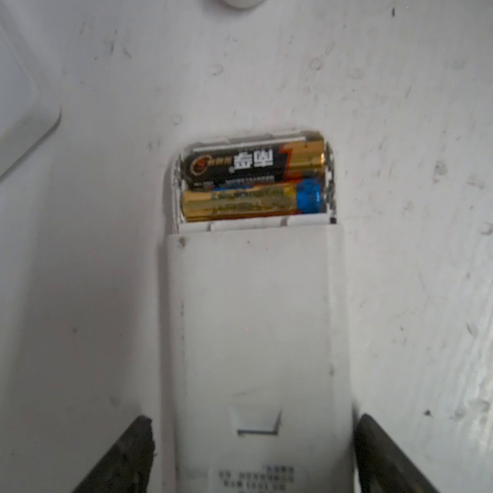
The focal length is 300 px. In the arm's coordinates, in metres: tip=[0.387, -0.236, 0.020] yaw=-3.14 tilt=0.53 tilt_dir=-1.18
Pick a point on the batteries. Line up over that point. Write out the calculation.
Batteries: at (253, 181)
Going straight down, the gripper lands at: (248, 431)
Error right in the image ~ 0.002 m
Error up in the image ~ 0.073 m
Image right, in the arm's axes = (cos(yaw), sin(yaw)) = (cos(-3.14), sin(-3.14)) = (-1.000, -0.002)
Image up, in the arm's axes = (-sin(yaw), cos(yaw)) = (0.002, -1.000)
Move = error right * image right + error up * image up = 0.002 * (-1.000, -0.002) + 0.073 * (0.002, -1.000) = (-0.002, -0.073) m
Target = tip + move = (0.387, -0.236) + (-0.002, -0.073) = (0.385, -0.309) m
Length of the move = sqrt((-0.002)**2 + (-0.073)**2) = 0.073 m
Lined up before moving (within 0.02 m)? 0.073 >= 0.02, so no
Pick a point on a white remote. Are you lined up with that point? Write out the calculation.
White remote: at (255, 344)
Going straight down, the gripper lands at: (248, 431)
Error right in the image ~ 0.003 m
Error up in the image ~ 0.028 m
Image right, in the arm's axes = (cos(yaw), sin(yaw)) = (cos(-3.14), sin(-3.14)) = (-1.000, -0.002)
Image up, in the arm's axes = (-sin(yaw), cos(yaw)) = (0.002, -1.000)
Move = error right * image right + error up * image up = 0.003 * (-1.000, -0.002) + 0.028 * (0.002, -1.000) = (-0.003, -0.028) m
Target = tip + move = (0.387, -0.236) + (-0.003, -0.028) = (0.384, -0.264) m
Length of the move = sqrt((-0.003)**2 + (-0.028)**2) = 0.028 m
Lined up (within 0.02 m)? 0.028 >= 0.02, so no
